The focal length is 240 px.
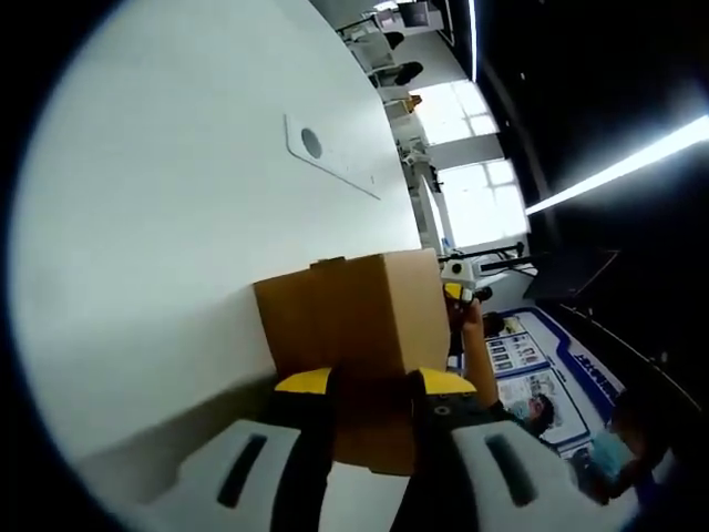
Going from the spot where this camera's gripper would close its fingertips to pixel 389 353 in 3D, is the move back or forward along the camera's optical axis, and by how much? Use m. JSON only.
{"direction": "back", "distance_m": 0.024}

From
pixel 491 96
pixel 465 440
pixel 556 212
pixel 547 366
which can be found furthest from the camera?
pixel 491 96

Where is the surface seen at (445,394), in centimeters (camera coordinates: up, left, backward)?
(-5.2, -3.1, -8.4)

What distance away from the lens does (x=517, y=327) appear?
3.634 meters

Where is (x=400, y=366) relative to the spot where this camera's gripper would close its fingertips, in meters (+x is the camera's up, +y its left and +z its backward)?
(0.006, -0.016, 0.025)

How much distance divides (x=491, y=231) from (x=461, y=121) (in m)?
2.590

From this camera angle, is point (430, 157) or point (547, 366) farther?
point (430, 157)

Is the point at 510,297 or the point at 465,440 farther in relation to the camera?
the point at 510,297

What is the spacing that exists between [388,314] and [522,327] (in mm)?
4556

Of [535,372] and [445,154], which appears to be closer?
[535,372]

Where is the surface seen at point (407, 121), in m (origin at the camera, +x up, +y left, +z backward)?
(3.133, -0.760, -4.170)

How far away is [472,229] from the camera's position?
4581 mm

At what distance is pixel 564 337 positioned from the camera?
104.12 inches

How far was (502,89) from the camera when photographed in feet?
9.744

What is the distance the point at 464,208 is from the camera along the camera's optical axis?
4563 mm

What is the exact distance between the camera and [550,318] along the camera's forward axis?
3329 mm

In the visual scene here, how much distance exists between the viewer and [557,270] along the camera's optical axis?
2.543 feet

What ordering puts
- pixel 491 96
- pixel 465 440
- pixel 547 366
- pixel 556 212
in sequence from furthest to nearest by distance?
pixel 491 96 → pixel 556 212 → pixel 547 366 → pixel 465 440

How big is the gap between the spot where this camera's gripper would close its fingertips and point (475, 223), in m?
5.054

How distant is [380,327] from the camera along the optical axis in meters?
0.101

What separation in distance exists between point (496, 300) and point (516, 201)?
222.8 centimetres

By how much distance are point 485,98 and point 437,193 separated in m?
2.746

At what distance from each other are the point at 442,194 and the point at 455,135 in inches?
57.07

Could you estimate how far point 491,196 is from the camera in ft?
14.337

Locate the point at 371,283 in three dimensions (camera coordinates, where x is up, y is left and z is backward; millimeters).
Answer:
(-6, 0, -101)

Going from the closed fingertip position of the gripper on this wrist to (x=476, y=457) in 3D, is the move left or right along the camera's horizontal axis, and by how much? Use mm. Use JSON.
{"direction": "right", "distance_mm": 34}

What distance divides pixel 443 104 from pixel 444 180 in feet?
6.261
